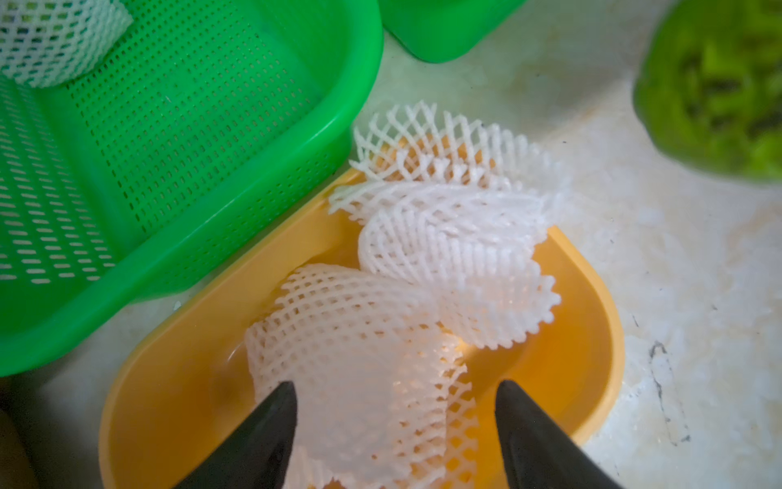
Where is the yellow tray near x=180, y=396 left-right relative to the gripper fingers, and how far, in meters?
0.131 m to the left
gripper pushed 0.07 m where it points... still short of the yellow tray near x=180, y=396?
no
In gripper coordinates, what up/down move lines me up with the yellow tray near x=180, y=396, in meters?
0.066 m down
